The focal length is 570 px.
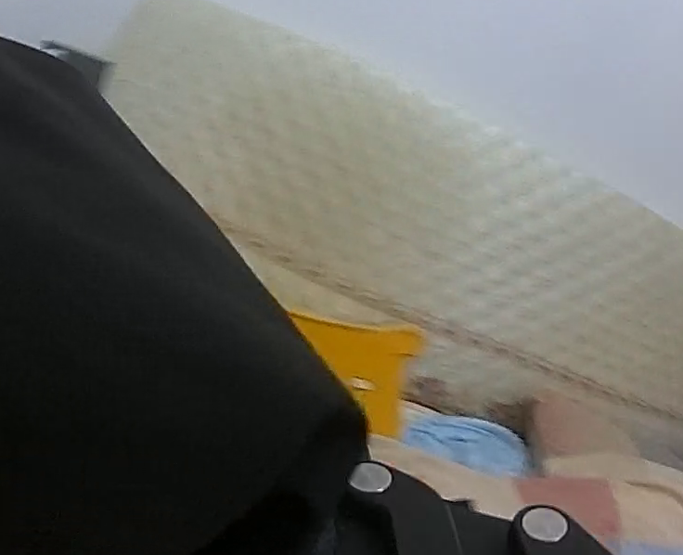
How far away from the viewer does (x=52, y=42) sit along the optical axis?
0.980m

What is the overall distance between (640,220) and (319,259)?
2.061ft

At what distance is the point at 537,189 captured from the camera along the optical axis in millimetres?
984

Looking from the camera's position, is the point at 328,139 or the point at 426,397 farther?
the point at 426,397

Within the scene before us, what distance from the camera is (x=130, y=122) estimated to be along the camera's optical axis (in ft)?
3.021

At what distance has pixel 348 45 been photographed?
981mm

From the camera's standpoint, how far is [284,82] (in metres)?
0.919

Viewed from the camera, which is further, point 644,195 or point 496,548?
point 644,195

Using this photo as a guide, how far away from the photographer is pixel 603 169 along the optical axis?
104.6 cm

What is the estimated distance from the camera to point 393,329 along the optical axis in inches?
38.81

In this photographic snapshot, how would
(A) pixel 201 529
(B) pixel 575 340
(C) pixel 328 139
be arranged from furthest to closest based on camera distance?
(B) pixel 575 340 → (C) pixel 328 139 → (A) pixel 201 529

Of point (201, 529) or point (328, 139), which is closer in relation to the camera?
point (201, 529)

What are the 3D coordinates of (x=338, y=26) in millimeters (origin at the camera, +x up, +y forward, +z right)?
(453, 971, 3)

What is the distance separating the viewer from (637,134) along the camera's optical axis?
3.365 ft

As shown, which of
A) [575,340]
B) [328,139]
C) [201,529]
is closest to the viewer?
[201,529]

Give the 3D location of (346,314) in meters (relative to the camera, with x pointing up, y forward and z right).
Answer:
(-0.063, 0.988, 0.009)

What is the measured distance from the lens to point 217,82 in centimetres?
91.4

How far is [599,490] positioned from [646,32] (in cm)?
86.0

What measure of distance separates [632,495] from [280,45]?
3.219 feet

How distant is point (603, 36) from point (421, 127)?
441mm

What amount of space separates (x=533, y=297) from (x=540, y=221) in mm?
141

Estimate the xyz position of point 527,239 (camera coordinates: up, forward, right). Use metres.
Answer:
(0.062, 1.004, 0.340)

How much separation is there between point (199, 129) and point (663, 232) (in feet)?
2.969
